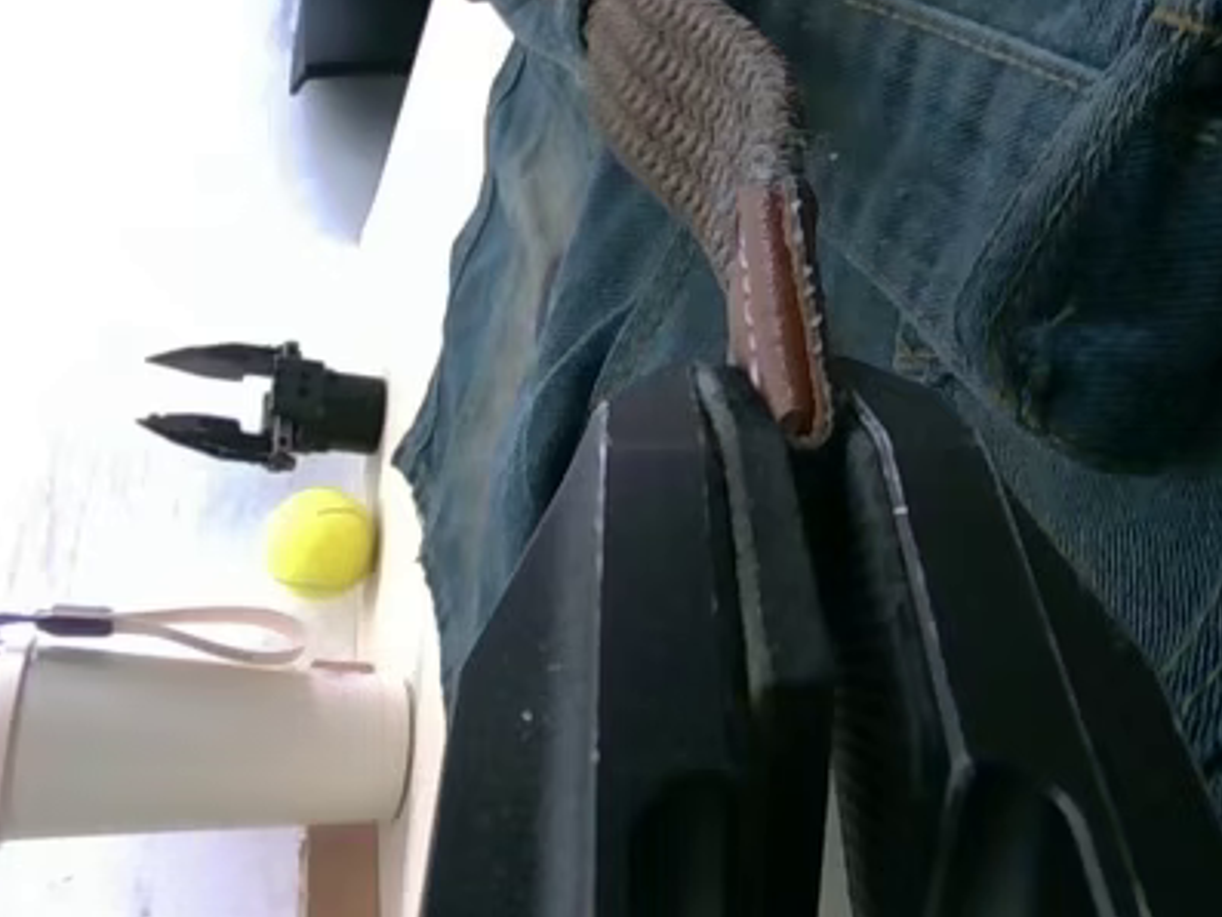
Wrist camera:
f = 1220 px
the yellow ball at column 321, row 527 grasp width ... 6.0 centimeters
